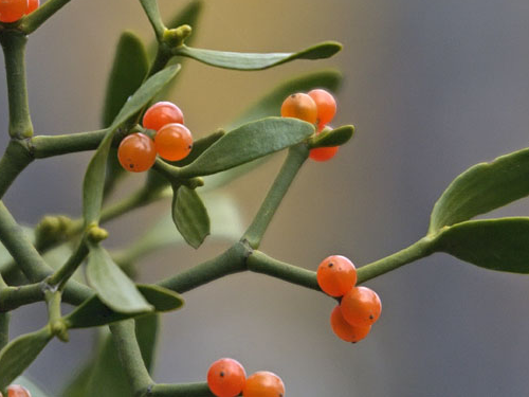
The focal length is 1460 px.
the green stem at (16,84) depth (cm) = 26.9
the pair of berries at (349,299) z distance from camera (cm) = 27.4
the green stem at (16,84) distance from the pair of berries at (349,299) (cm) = 7.4
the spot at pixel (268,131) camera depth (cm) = 25.0
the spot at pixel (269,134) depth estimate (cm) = 25.0
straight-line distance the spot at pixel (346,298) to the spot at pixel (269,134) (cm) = 4.3
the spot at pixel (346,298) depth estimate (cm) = 27.4
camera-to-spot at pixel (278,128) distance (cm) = 25.0
